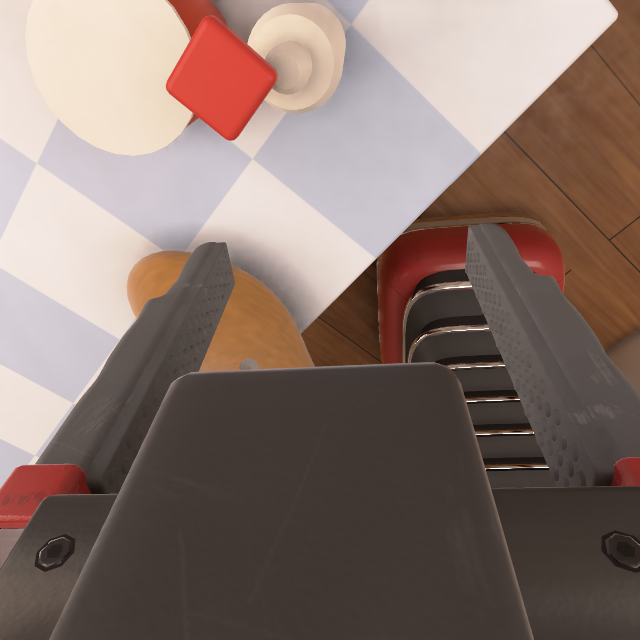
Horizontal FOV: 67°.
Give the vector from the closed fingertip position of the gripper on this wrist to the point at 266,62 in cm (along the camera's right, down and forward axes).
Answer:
(-3.9, -12.0, 10.0)

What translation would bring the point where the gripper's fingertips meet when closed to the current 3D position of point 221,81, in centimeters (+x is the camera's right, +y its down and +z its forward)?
(-6.3, -11.0, 10.0)

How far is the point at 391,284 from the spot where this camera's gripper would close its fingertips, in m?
1.030

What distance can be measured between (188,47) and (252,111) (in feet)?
0.149

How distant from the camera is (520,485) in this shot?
886 millimetres

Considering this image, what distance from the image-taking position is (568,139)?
46.56 inches

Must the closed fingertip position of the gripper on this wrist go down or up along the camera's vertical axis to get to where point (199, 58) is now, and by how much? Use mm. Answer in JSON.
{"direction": "up", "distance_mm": 119}

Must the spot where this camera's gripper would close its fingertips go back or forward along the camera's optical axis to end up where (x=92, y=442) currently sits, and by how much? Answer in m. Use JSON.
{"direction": "back", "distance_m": 0.077}

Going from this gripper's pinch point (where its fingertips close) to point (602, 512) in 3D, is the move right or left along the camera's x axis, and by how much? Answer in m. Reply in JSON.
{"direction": "right", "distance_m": 0.025}

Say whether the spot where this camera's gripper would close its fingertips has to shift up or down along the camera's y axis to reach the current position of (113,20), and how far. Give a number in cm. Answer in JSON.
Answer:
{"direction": "up", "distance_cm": 18.5}

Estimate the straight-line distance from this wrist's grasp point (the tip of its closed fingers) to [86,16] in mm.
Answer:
304

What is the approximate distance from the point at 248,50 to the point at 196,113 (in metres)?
0.045

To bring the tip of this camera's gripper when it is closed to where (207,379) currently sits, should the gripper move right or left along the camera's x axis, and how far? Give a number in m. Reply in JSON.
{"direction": "left", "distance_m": 0.021}

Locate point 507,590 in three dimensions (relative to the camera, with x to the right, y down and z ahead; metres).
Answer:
(0.012, 0.017, 0.031)

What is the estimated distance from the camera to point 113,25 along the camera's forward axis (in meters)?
0.336

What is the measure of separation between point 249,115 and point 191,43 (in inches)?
1.80

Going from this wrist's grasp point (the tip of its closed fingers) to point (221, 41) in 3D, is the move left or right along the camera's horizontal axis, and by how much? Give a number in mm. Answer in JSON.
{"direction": "left", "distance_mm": 61}

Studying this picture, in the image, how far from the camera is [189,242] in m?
0.587

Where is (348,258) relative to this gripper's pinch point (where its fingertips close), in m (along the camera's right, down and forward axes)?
(0.026, -0.053, 0.420)

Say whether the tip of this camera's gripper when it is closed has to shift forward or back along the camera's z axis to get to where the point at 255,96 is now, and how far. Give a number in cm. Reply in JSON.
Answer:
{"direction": "forward", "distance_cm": 10.3}
